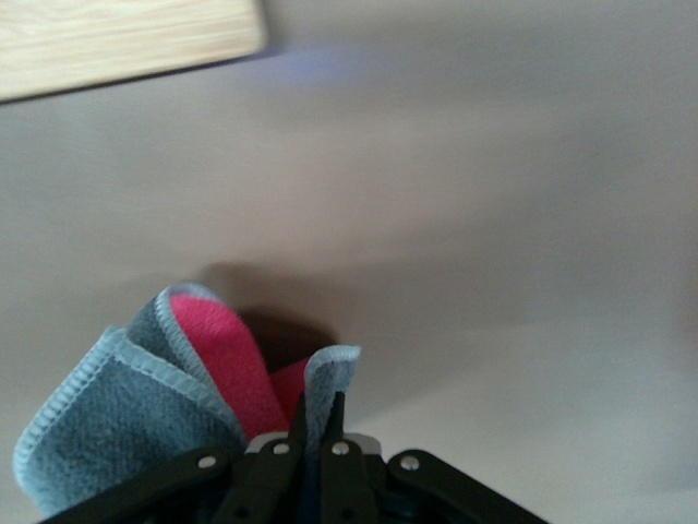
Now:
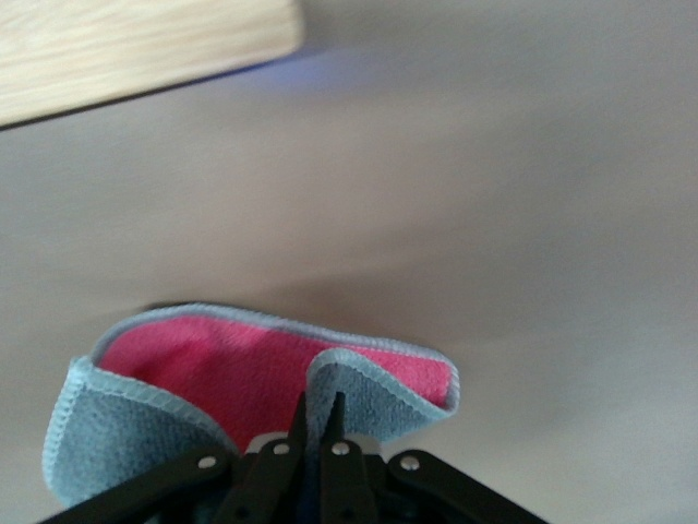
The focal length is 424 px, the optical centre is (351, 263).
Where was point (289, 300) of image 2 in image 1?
[249, 274]
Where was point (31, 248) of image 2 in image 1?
[24, 207]
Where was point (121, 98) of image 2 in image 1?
[105, 83]
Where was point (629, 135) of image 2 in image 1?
[566, 146]
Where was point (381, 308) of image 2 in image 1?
[333, 288]
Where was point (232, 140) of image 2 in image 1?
[201, 125]
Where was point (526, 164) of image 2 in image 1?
[468, 166]
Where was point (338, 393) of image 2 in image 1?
on the gripper
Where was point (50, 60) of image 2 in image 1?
[43, 46]
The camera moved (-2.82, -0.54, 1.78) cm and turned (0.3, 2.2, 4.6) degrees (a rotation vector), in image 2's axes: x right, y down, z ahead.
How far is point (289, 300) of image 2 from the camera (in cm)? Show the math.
Match in image 1: (249, 274)
Lens distortion: small
Without the rotation = (249, 274) rotated by (-0.3, -2.2, -4.6) degrees = (233, 285)
Disparity in x = 233 - 289 = -56 px
Pixels from centre = 233 - 351 = -118 px
Depth = (focal length * move right - pixels from centre * move ahead) / disparity = (424 * (-2.82) - (-118) * 1.78) / (-56) = (-1195.68 - (-210.04)) / (-56) = -985.64 / (-56) = 17.6 cm
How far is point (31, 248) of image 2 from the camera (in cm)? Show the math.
Match in image 1: (24, 207)
Lens distortion: small
Without the rotation = (24, 207) rotated by (-0.3, -2.2, -4.6) degrees = (-6, 235)
Disparity in x = -6 - 31 = -37 px
Pixels from centre = -6 - 351 = -357 px
Depth = (focal length * move right - pixels from centre * move ahead) / disparity = (424 * (-2.82) - (-357) * 1.78) / (-37) = (-1195.68 - (-635.46)) / (-37) = -560.22 / (-37) = 15.1 cm
